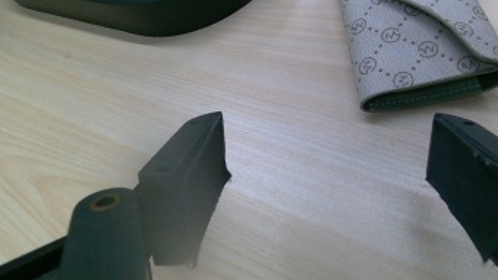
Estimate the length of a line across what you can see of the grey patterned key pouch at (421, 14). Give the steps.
Physical size ~ 6.1 cm
Edges: (345, 31), (478, 2)
Size in pixels = sqrt((478 - 345)**2 + (31 - 2)**2) = 136 px
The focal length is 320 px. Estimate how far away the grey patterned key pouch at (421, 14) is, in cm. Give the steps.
Depth = focal length * physical size / size in pixels = 320 * 6.1 / 136 = 14.4 cm
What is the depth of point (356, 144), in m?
0.147
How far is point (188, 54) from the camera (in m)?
0.202
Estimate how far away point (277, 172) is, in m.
0.149
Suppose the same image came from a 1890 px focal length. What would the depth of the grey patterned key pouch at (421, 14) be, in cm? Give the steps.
Depth = focal length * physical size / size in pixels = 1890 * 6.1 / 136 = 84.8 cm
